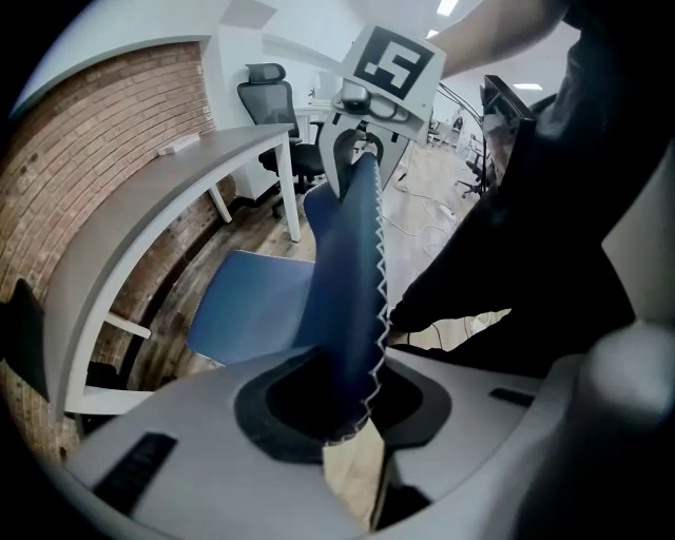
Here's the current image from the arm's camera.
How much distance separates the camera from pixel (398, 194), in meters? 1.5
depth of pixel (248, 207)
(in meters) 1.3
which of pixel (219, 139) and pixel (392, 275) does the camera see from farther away pixel (392, 275)
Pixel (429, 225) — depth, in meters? 1.3
